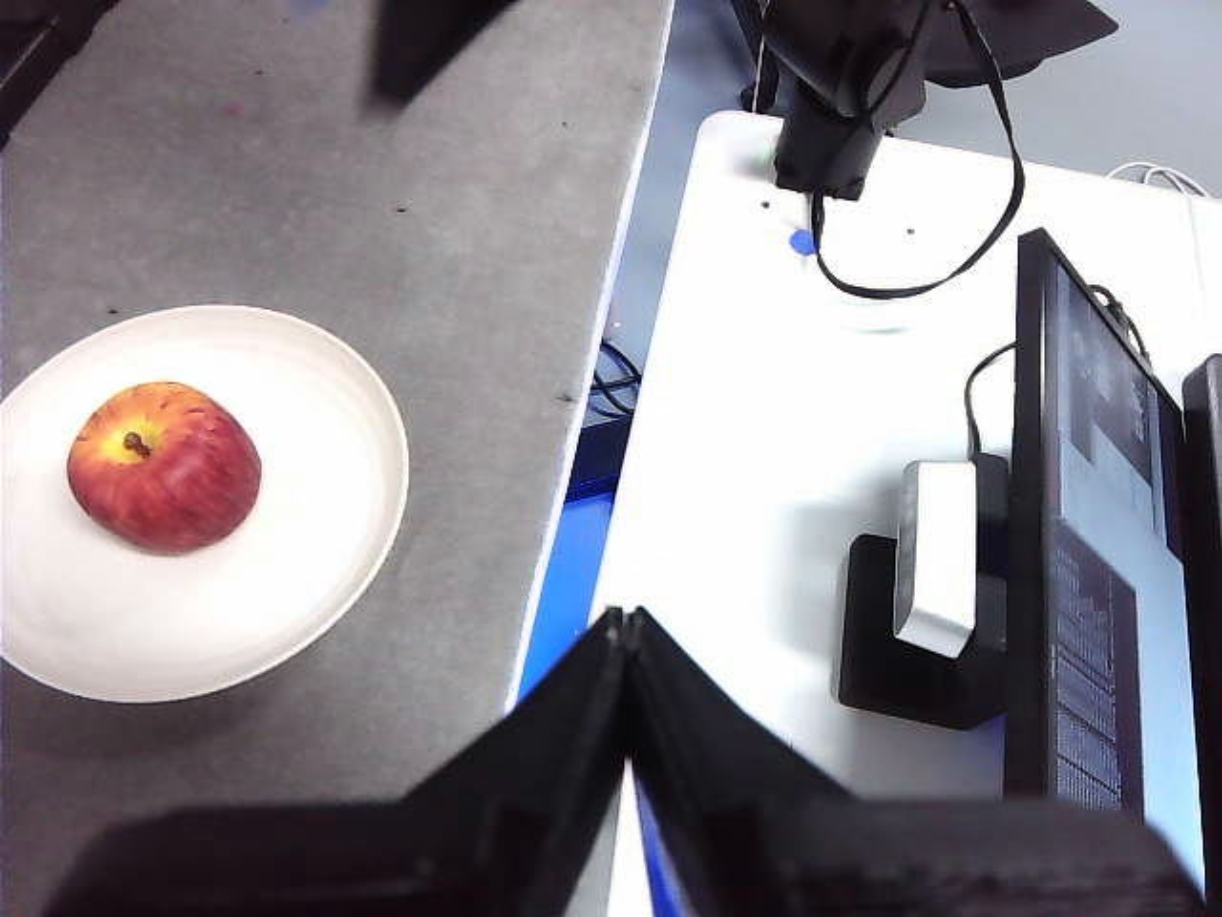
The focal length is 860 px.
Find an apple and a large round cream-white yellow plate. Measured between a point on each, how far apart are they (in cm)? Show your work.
Apple: at (163, 467), depth ≈ 38.4 cm
Large round cream-white yellow plate: at (107, 619), depth ≈ 39.3 cm
Gap in the image plane ≈ 7.5 cm
Depth gap = 39.3 - 38.4 = 0.9 cm
Total distance = √(gap in the image plane² + depth gap²) = √(7.5² + 0.9²) = 7.6 cm
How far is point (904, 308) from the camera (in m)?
0.53
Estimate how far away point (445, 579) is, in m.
0.42
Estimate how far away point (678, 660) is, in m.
0.11
